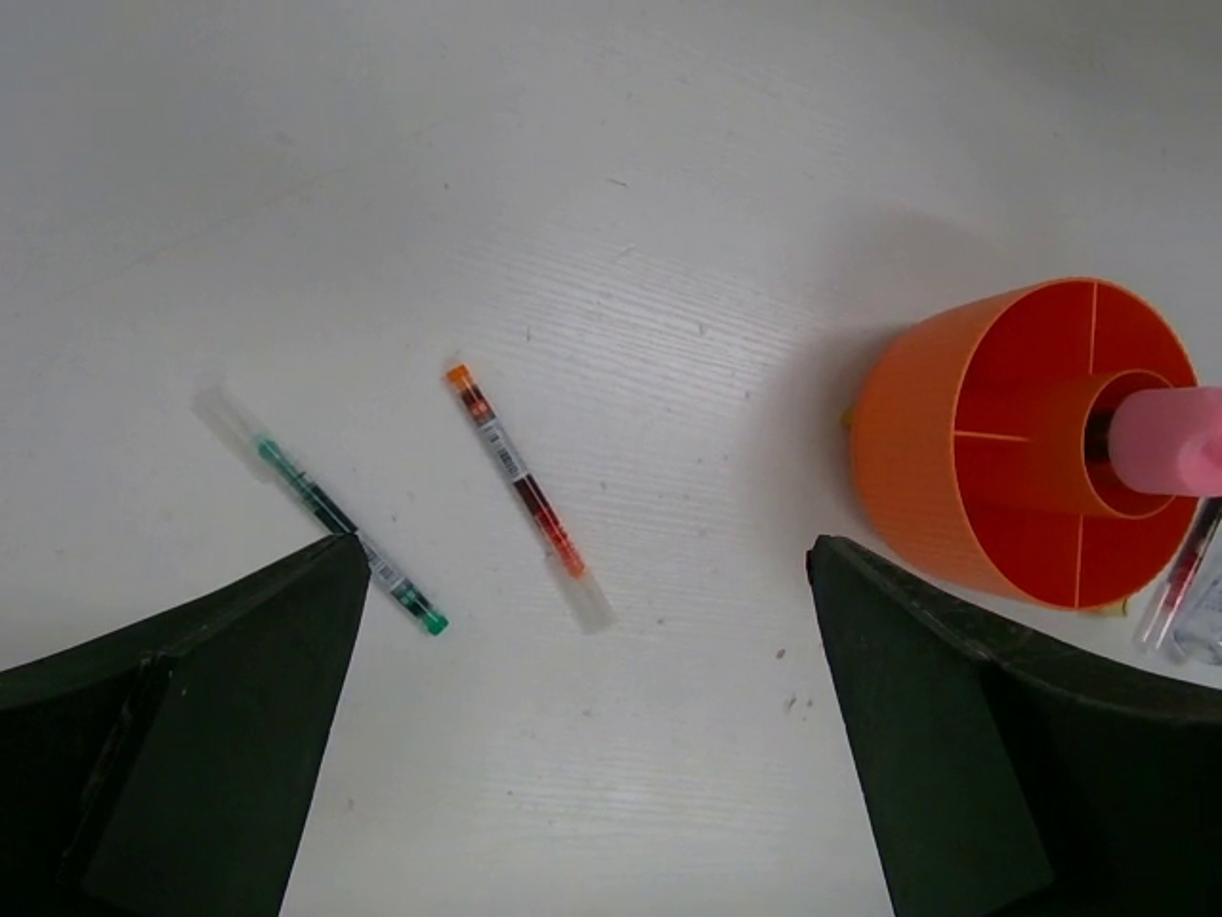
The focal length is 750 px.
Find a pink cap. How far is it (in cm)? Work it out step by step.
Pixel: (1165, 438)
Edges: (1165, 390), (1165, 493)
Span in the image = 493 - 390 = 103 px
Physical span ≈ 3.9 cm
Depth = focal length × physical span / span in the image = 750 × 3.9 / 103 = 28.4 cm
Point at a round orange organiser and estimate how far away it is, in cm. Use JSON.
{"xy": [978, 482], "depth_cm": 34.7}
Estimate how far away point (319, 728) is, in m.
0.128
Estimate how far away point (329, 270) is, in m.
0.323
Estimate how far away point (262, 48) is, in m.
0.314
